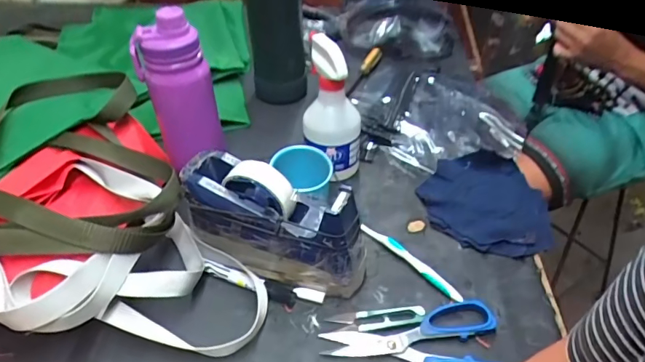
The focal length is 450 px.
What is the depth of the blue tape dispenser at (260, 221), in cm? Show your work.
Opposite edges: (185, 197), (365, 248)
Actual size ~ 20.6 cm
Size in the image = sqrt((365 - 185)**2 + (248 - 197)**2) = 187 px
Distance from the camera = focal length * actual size / size in the image = 450 * 20.6 / 187 = 49.6 cm
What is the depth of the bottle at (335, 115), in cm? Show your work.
Opposite edges: (332, 40), (332, 180)
Actual size ~ 18.6 cm
Size in the image = 180 - 40 = 140 px
Distance from the camera = focal length * actual size / size in the image = 450 * 18.6 / 140 = 59.8 cm
